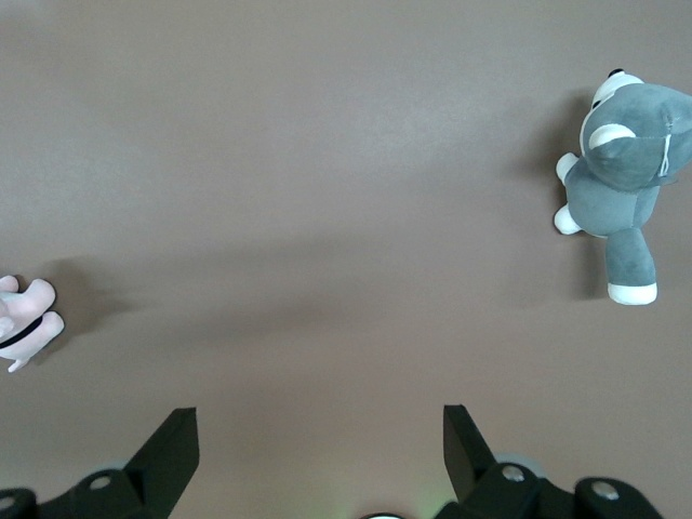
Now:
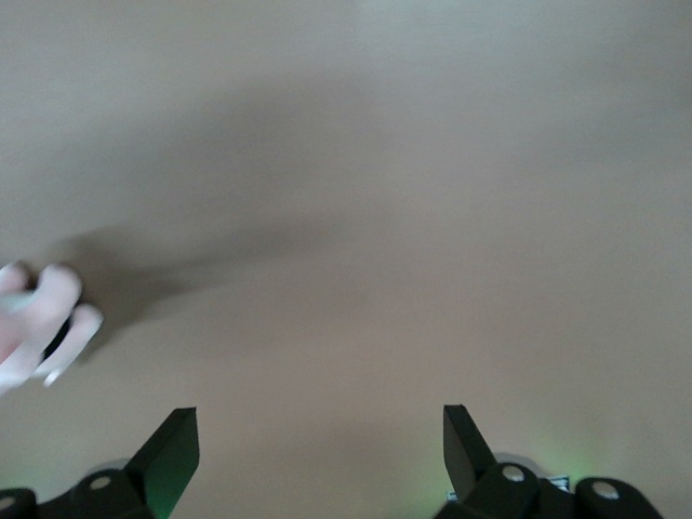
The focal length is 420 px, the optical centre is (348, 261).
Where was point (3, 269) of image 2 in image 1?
[3, 278]
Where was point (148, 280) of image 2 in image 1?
[105, 298]
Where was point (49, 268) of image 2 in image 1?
[35, 281]
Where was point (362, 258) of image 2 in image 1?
[260, 295]
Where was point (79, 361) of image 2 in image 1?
[36, 361]
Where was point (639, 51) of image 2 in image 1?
[435, 172]
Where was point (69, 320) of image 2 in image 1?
[40, 318]
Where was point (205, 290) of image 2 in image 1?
[145, 310]
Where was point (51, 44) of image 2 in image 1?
[77, 138]
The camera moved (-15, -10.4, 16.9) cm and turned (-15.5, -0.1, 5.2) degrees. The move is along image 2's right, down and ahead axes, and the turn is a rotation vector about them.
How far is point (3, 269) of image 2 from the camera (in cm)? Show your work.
In image 1: (3, 278)
Lens distortion: small
With the camera's turn undone = (3, 278) rotated by (15.5, 0.1, -5.2) degrees = (-3, 195)
Disparity in y = 195 - 269 = -74 px
Pixels from centre = 195 - 261 = -66 px
Depth = (focal length × move down - pixels from centre × move ahead) / disparity = (420 × (-10.4) - (-66) × 16.9) / (-74) = (-4368 - (-1115.4)) / (-74) = -3252.6 / (-74) = 44.0 cm
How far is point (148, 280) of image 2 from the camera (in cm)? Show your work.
In image 1: (105, 298)
Lens distortion: small
With the camera's turn undone = (105, 298) rotated by (15.5, 0.1, -5.2) degrees = (104, 206)
Disparity in y = 206 - 280 = -74 px
Pixels from centre = 206 - 261 = -55 px
Depth = (focal length × move down - pixels from centre × move ahead) / disparity = (420 × (-10.4) - (-55) × 16.9) / (-74) = (-4368 - (-929.5)) / (-74) = -3438.5 / (-74) = 46.5 cm
